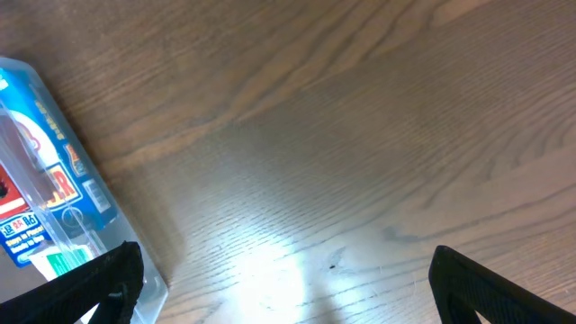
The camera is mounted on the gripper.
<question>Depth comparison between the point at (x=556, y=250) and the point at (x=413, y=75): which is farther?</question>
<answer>point at (x=556, y=250)</answer>
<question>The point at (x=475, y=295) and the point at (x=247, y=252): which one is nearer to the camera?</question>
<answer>point at (x=475, y=295)</answer>
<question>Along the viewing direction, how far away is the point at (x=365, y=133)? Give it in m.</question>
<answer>0.315</answer>
